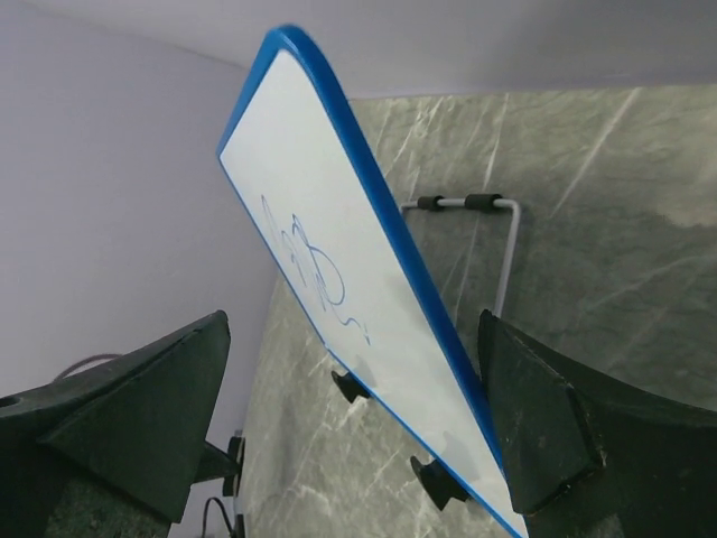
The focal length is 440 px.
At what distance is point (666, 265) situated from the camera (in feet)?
0.542

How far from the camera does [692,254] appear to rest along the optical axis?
0.157 meters

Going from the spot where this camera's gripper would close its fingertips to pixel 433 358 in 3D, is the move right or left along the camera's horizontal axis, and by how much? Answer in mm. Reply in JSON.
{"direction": "right", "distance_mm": 27}

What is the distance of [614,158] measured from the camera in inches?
7.61

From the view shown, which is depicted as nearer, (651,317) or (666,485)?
(666,485)

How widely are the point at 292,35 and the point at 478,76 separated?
0.195 metres

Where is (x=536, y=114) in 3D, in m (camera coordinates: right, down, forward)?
(0.094, -0.085, 0.244)

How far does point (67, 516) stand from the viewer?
72mm

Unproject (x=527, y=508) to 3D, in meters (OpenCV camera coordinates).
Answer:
(0.037, 0.055, 0.100)

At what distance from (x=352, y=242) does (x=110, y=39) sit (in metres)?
0.715

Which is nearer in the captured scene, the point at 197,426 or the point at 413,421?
the point at 197,426

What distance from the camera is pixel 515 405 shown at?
107mm

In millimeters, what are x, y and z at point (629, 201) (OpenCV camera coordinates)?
(110, -28, 184)

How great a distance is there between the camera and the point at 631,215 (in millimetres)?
182

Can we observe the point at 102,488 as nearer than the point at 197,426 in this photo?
Yes

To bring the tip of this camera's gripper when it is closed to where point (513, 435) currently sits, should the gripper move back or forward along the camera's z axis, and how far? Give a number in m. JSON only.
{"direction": "back", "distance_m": 0.040}

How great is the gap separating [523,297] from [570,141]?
0.082 metres

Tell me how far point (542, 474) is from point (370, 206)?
7.6 cm

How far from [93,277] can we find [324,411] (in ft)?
1.746

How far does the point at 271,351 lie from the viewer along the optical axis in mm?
767

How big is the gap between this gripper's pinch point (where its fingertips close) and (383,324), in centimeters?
3.5

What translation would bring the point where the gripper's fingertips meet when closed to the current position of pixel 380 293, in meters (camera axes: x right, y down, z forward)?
(0.010, -0.009, 0.011)

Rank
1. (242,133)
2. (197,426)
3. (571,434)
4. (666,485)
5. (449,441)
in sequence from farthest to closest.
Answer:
(242,133) → (449,441) → (197,426) → (571,434) → (666,485)

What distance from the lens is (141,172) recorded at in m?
0.729

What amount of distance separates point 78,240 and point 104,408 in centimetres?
79.0

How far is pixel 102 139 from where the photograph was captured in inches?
27.41

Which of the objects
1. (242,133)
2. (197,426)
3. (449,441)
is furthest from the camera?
(242,133)
